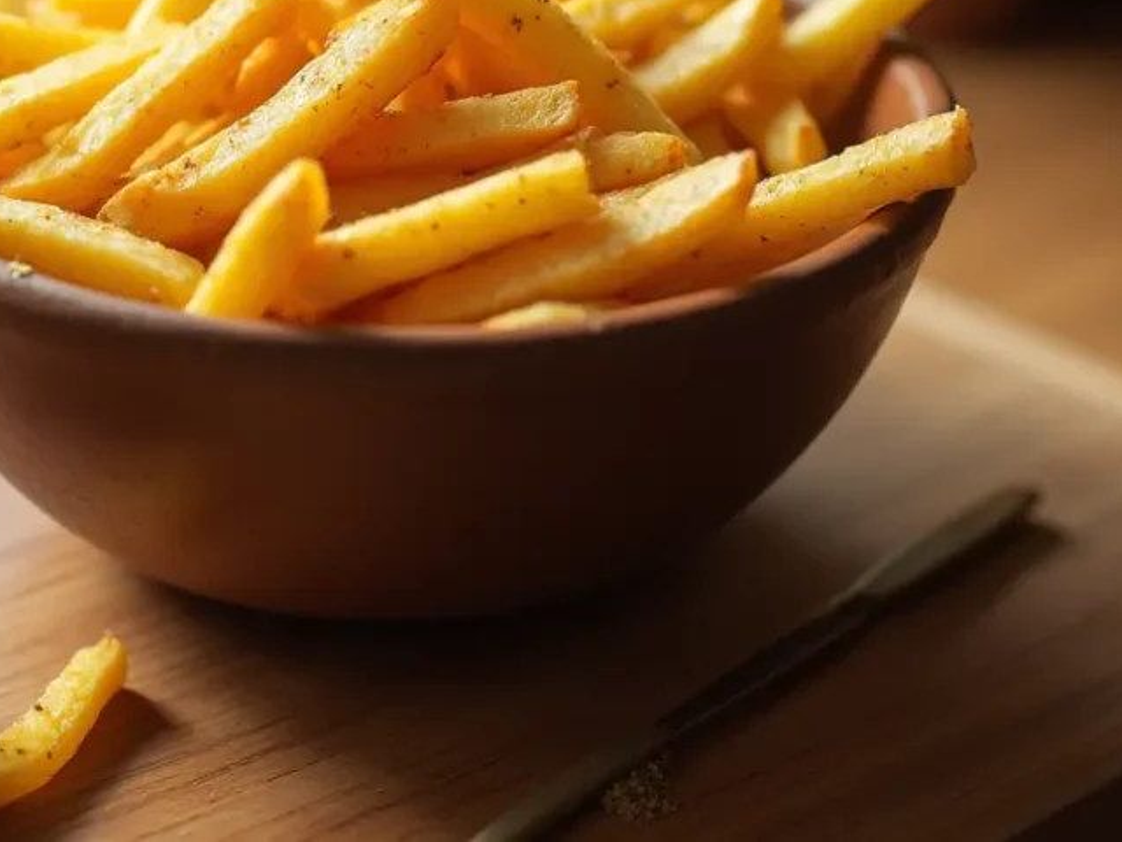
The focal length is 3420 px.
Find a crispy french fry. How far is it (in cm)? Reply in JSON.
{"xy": [588, 249], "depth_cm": 63.1}
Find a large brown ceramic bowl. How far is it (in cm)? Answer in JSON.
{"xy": [379, 409], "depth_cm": 62.5}
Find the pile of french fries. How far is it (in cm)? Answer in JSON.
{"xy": [397, 83], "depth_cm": 64.2}
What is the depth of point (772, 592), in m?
0.724
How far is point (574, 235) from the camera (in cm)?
63.6
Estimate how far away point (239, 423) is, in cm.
63.1
